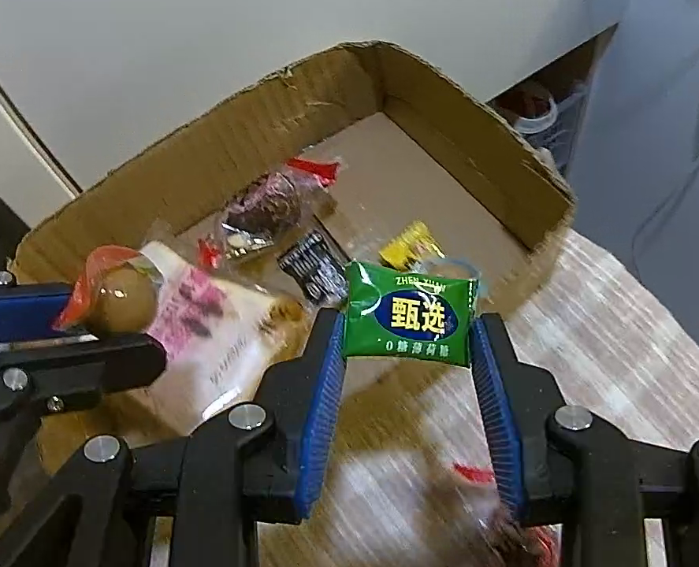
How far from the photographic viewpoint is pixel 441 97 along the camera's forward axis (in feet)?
0.763

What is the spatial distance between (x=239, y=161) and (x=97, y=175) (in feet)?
0.327

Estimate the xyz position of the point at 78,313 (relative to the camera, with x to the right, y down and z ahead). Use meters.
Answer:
(-0.090, 0.013, 0.145)

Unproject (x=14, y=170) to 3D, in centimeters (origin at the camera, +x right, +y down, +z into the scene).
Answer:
(-19.9, -5.6, 23.1)

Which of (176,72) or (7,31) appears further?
(176,72)

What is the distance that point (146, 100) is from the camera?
0.262 meters

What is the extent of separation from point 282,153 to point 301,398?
218 millimetres

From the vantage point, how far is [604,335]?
21.3cm

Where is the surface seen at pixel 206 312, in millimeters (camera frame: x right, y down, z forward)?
(-65, 14, 215)

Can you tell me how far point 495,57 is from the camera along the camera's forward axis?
419mm

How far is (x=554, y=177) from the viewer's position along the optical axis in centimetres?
18.4

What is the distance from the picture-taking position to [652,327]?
0.684 feet

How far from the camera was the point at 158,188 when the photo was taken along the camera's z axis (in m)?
0.253

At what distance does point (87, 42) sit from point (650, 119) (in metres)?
0.673

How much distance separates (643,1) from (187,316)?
608mm

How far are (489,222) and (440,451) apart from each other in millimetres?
120

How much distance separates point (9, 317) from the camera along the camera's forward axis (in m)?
0.128

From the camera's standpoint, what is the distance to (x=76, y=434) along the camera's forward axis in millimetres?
203

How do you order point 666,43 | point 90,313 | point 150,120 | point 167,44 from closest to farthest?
point 90,313, point 167,44, point 150,120, point 666,43

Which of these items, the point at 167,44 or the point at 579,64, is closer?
the point at 167,44

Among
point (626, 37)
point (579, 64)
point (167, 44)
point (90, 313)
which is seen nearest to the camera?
point (90, 313)

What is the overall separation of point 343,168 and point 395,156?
3.1 cm
